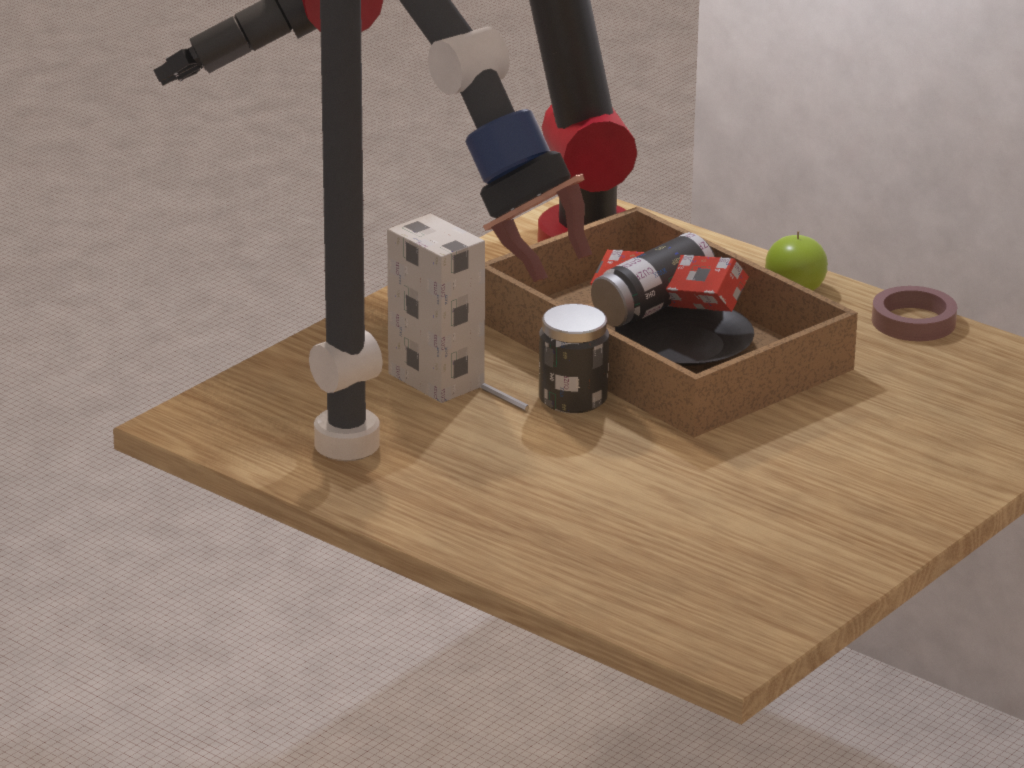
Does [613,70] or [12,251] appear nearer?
[12,251]

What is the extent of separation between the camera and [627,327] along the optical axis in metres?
3.913

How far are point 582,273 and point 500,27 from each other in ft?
9.136

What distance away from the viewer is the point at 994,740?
448.7 centimetres

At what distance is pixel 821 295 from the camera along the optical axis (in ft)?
12.686

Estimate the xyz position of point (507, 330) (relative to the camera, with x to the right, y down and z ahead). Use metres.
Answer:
(-0.005, -0.064, 3.925)

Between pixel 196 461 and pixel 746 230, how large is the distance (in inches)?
44.90

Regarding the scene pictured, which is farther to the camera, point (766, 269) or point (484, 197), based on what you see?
point (766, 269)

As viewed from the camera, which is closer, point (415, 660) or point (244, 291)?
point (415, 660)

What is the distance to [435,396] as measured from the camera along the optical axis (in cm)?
378.4

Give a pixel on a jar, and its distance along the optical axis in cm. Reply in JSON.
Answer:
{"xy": [643, 280], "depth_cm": 387.6}

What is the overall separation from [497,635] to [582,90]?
100.8cm

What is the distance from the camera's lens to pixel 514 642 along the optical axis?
469.5cm

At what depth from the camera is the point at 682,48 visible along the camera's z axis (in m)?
6.673

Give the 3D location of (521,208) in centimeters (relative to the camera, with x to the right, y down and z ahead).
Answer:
(0.9, -17.5, 326.7)

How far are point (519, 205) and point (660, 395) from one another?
0.533 meters

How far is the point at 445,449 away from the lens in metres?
3.684

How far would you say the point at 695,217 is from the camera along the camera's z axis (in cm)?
457.5
